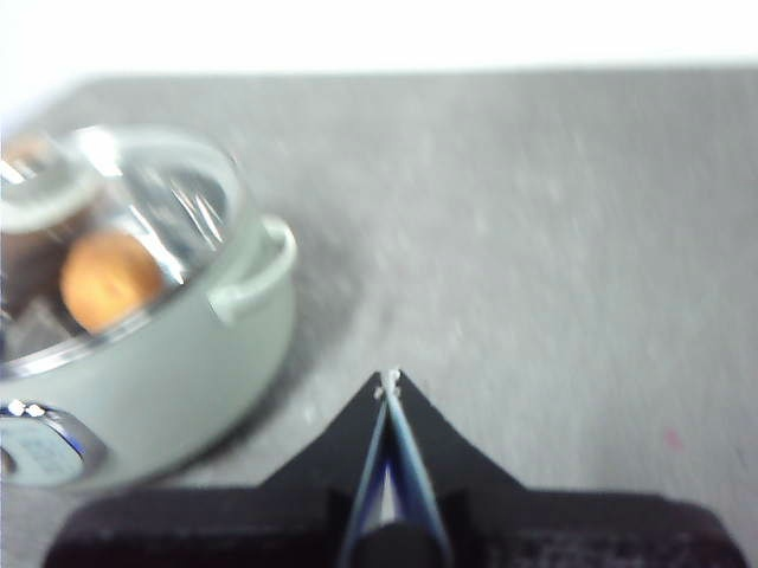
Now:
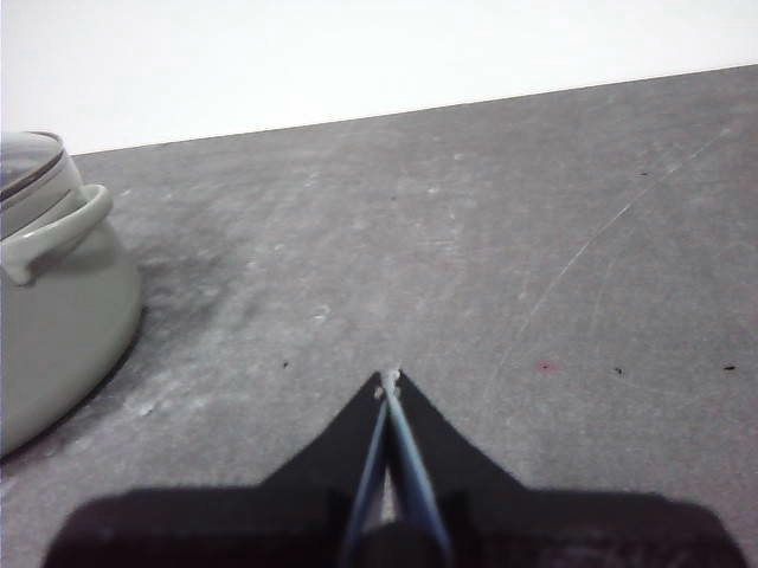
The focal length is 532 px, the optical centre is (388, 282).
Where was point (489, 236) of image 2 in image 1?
[617, 261]
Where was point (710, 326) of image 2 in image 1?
out of view
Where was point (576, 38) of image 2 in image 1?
[721, 7]
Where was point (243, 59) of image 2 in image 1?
out of view
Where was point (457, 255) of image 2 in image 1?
[584, 281]
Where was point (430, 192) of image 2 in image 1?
[552, 191]
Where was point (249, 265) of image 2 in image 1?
[378, 260]
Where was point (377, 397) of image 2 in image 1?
on the gripper
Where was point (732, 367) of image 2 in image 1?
out of view
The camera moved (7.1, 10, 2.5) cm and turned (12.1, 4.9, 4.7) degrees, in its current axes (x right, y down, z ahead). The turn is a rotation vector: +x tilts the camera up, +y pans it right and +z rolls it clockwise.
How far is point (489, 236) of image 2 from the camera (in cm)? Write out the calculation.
Same point in image 1: (617, 261)
Lens distortion: small
Without the rotation = (617, 261) rotated by (-12.1, -4.9, -4.7) degrees = (569, 356)
Parallax in y = 356 - 236 = 120 px
Pixels from centre = 356 - 282 = 74 px
Depth = (focal length * move down - pixels from centre * move ahead) / parallax = (532 * 10 - 74 * 2.5) / 120 = (5320 - 185) / 120 = 5135 / 120 = 42.8 cm
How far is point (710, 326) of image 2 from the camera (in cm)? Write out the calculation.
Same point in image 1: out of view, so can't triangulate
Estimated depth ~ 29.8 cm
